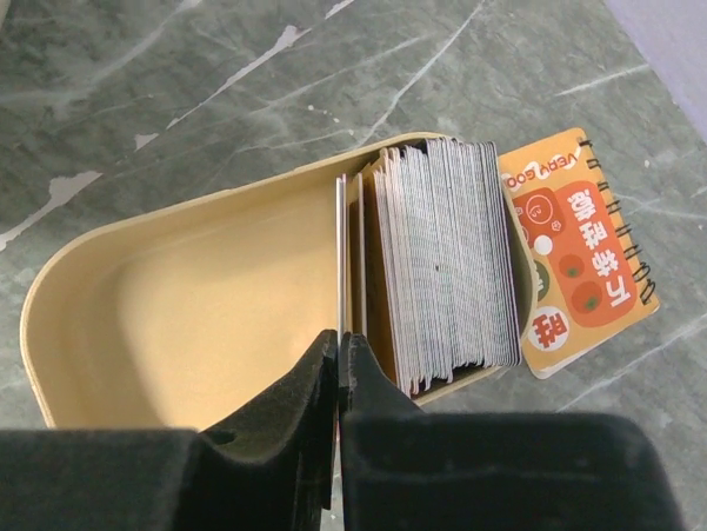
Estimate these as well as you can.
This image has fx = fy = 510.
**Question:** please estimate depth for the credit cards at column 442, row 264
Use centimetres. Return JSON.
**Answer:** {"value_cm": 18.8}

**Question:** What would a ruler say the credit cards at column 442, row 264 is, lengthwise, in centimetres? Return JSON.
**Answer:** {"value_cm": 8.4}

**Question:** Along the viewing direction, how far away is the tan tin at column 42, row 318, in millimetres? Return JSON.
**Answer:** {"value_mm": 188}

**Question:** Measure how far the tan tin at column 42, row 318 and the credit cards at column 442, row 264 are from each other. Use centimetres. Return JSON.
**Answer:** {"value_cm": 15.0}

